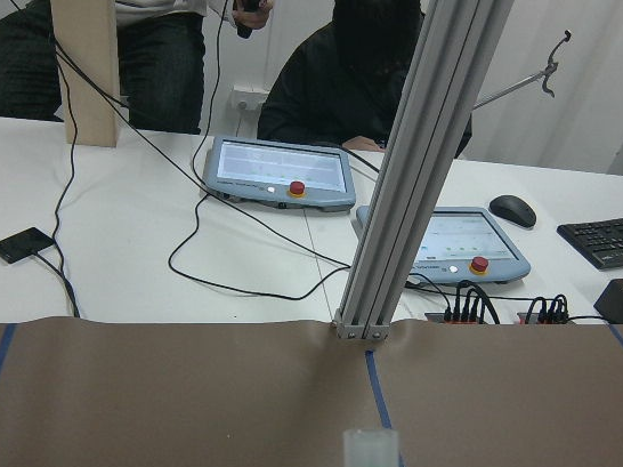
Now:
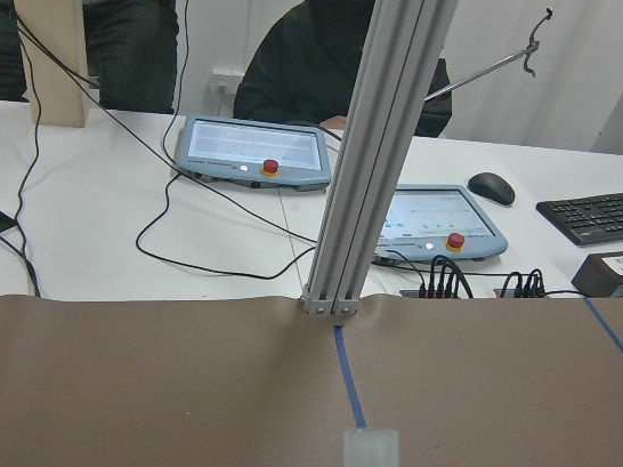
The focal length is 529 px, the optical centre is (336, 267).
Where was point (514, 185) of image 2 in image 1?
[535, 207]
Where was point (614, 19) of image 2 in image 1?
out of view
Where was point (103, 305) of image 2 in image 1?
[143, 327]
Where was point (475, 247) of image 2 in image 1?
[498, 270]
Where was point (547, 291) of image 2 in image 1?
[571, 316]
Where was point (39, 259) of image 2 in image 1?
[76, 278]
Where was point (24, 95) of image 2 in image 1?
[57, 114]
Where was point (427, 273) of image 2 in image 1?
[452, 296]
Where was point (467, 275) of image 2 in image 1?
[492, 299]
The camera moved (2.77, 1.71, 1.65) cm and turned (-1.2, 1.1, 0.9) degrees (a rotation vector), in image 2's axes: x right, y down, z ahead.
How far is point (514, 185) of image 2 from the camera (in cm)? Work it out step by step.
Same point in image 1: (535, 207)
Lens distortion: small
With the camera's turn undone = (535, 207) rotated by (1.2, -1.1, -0.9) degrees = (523, 193)
Parallax in x = 523 - 514 = 9 px, too small to triangulate
Depth: about 125.7 cm
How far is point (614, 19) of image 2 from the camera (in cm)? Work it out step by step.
Same point in image 1: out of view, so can't triangulate
Depth: about 209.2 cm
